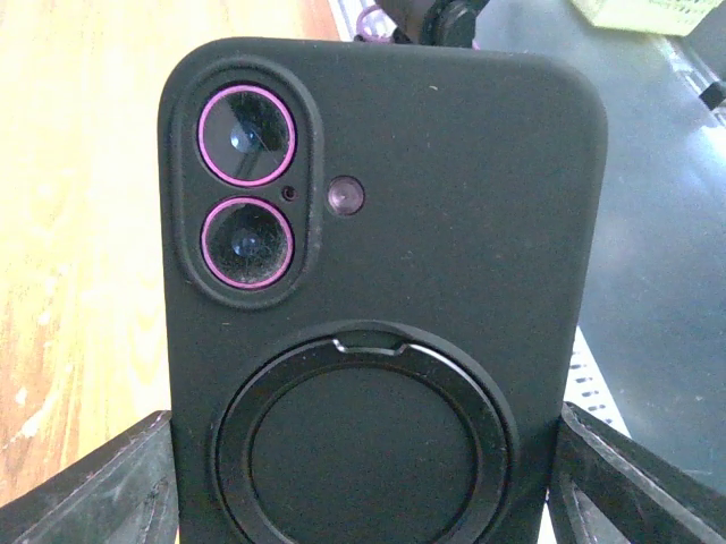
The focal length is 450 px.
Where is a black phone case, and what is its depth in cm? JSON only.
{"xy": [472, 147], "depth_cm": 7.1}
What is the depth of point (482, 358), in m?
0.078
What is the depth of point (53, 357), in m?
0.269
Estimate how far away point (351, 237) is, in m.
0.073
